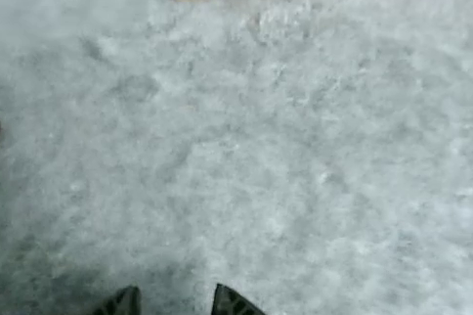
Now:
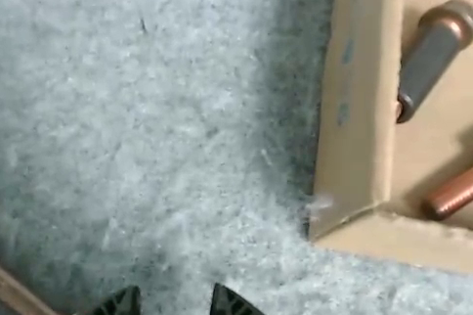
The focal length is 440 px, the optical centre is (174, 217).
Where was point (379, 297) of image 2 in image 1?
[243, 24]
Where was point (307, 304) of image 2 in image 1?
[179, 47]
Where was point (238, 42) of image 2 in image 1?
out of view
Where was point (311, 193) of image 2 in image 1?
out of view
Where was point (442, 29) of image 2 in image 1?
out of view
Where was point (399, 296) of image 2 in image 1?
[261, 18]
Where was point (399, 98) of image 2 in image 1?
out of view
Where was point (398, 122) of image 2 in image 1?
out of view
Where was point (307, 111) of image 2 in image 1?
out of view
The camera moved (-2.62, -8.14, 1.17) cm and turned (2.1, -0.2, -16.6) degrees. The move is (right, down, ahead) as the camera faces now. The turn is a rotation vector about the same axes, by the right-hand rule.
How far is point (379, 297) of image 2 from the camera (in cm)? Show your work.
In image 1: (243, 24)
Lens distortion: small
With the camera's turn undone = (243, 24) rotated by (-2.1, 0.2, 16.6) degrees = (293, 70)
Shift in y = 70 - 297 = -227 px
Pixels from centre = 70 - 217 = -147 px
Depth = (focal length × move down - pixels from centre × move ahead) / shift = (440 × (-8.14) - (-147) × 1.17) / (-227) = (-3581.6 - (-171.99)) / (-227) = -3409.61 / (-227) = 15.0 cm
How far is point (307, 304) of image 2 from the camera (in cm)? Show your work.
In image 1: (179, 47)
Lens distortion: small
With the camera's turn undone = (179, 47) rotated by (-2.1, 0.2, 16.6) degrees = (226, 74)
Shift in y = 74 - 304 = -230 px
Pixels from centre = 74 - 217 = -143 px
Depth = (focal length × move down - pixels from centre × move ahead) / shift = (440 × (-8.14) - (-143) × 1.17) / (-230) = (-3581.6 - (-167.31)) / (-230) = -3414.29 / (-230) = 14.8 cm
